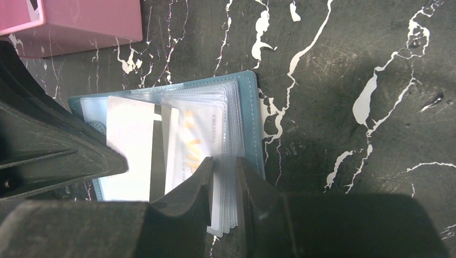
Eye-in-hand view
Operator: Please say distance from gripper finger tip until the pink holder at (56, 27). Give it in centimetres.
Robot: 12.6
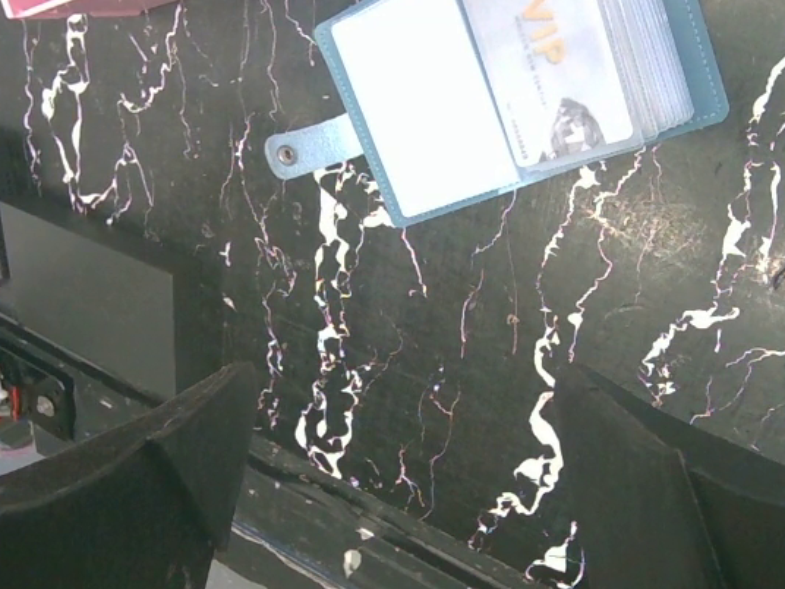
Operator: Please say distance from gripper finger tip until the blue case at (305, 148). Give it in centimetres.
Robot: 19.0
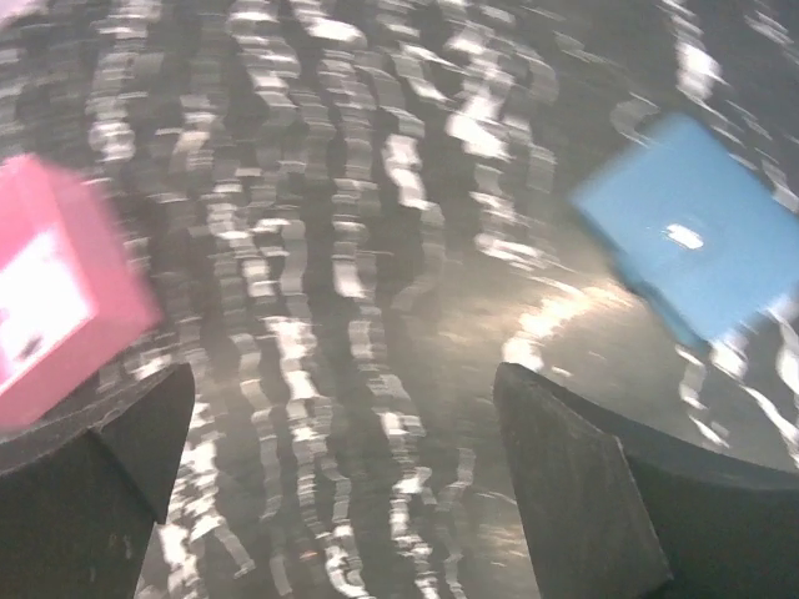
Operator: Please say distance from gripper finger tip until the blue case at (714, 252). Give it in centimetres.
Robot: 22.7
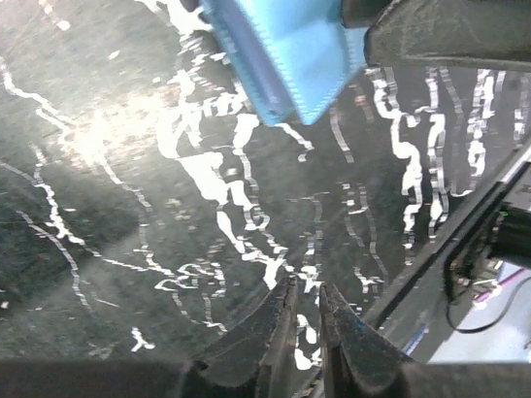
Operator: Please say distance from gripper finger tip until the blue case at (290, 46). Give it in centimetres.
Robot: 10.3
